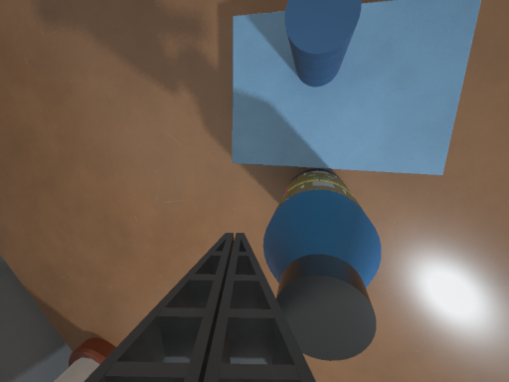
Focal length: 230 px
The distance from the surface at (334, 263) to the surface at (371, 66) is 13.9 centimeters.
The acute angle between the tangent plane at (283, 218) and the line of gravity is 27 deg.
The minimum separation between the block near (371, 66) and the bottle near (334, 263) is 0.4 centimeters.
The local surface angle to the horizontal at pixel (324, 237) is 63 deg.
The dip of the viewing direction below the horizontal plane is 71 deg.
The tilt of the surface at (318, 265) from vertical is 0 deg.
